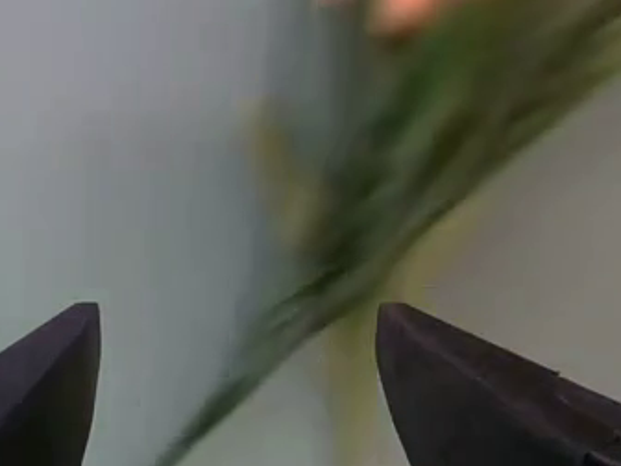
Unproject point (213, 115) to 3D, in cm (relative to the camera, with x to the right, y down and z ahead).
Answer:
(-2.7, -3.2, 16.4)

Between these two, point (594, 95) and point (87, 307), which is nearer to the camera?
point (87, 307)

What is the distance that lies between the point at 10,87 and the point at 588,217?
161 mm

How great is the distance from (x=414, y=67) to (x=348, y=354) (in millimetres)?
80

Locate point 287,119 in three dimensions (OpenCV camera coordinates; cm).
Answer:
(-0.7, -3.1, 16.4)

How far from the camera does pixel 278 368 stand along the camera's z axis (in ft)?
0.588

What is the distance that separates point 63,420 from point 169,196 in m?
0.099

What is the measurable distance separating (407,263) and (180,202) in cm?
6.5

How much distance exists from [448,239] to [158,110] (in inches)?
3.40

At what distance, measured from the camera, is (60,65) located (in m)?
0.161

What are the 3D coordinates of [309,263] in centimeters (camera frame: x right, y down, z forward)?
(-0.1, 0.8, 17.1)

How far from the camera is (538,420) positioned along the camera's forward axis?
0.072 meters

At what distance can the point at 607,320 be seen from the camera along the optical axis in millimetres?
174

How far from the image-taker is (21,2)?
0.515ft

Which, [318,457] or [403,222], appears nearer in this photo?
[403,222]

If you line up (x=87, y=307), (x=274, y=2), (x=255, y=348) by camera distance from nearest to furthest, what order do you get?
(x=87, y=307), (x=274, y=2), (x=255, y=348)

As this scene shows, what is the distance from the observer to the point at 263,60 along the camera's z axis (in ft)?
0.526

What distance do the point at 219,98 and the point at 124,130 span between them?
1.12 inches

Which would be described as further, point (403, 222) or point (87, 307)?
point (403, 222)

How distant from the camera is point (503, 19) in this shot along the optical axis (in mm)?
150

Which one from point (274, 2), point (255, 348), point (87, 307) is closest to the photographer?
point (87, 307)

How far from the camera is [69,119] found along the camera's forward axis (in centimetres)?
16.4

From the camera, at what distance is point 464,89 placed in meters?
0.154
